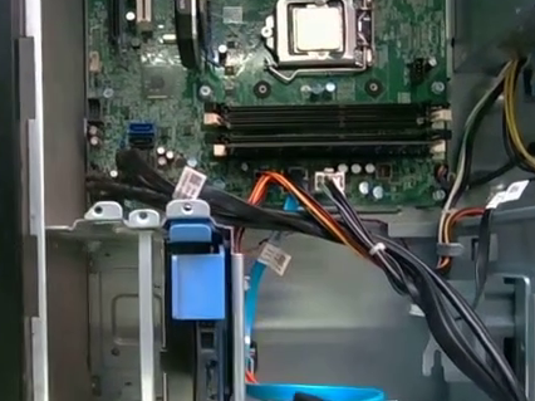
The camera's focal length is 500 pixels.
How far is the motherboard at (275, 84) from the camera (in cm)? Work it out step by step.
Actual size ≈ 24.3 cm
Edges: (88, 84), (447, 84)
Size in pixels = 447 - 88 = 359 px
Depth = focal length × actual size / size in pixels = 500 × 24.3 / 359 = 33.8 cm
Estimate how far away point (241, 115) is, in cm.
32.9
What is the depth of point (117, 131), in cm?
33.8
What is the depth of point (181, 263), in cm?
19.9
